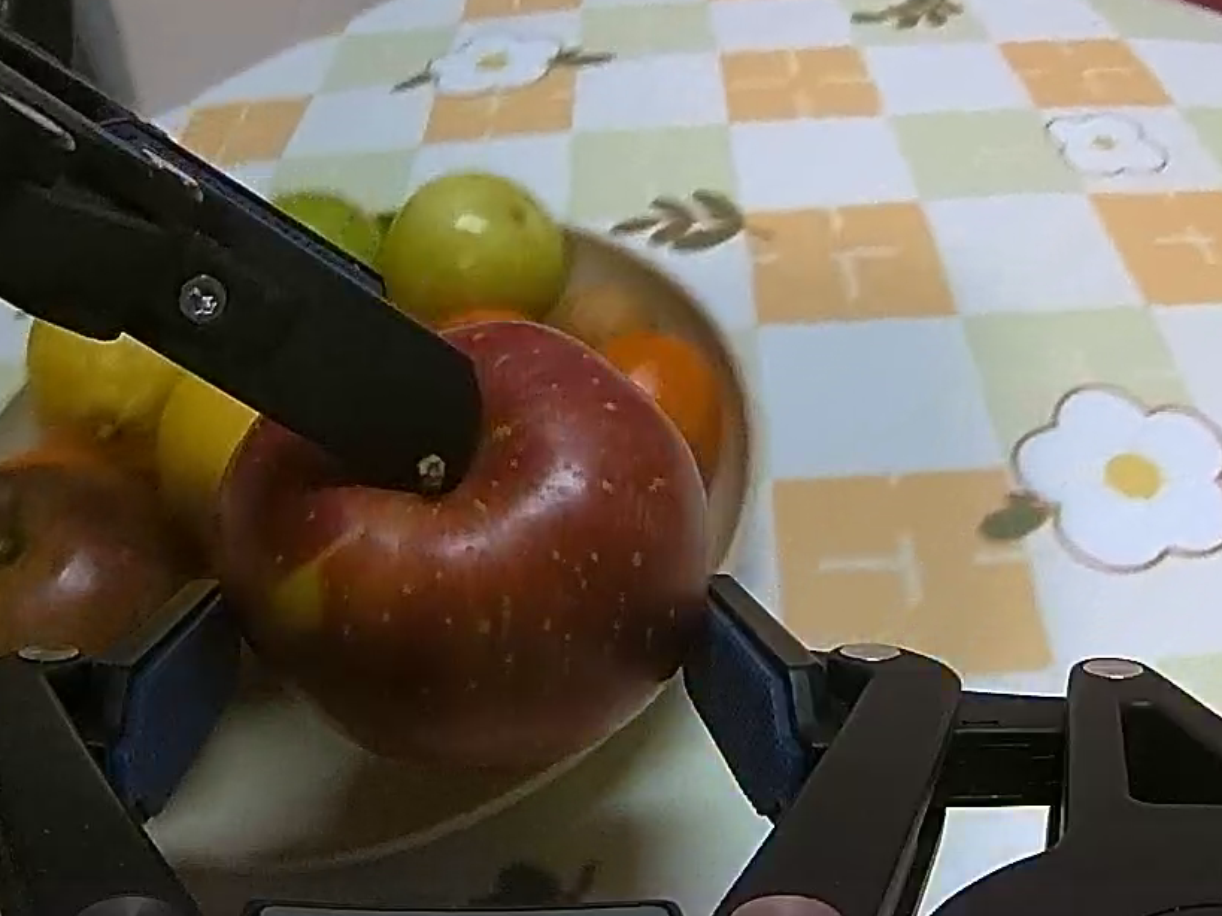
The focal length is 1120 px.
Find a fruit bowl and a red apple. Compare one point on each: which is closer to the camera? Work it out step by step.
Fruit bowl: at (275, 798), depth ~ 19.6 cm
Red apple: at (491, 624), depth ~ 11.6 cm
Comparison: 11.6 < 19.6
Closer to the camera: red apple
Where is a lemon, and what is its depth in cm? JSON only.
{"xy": [109, 388], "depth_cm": 24.9}
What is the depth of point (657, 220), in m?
0.335
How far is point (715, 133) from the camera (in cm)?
36.8
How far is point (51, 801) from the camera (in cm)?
6.9
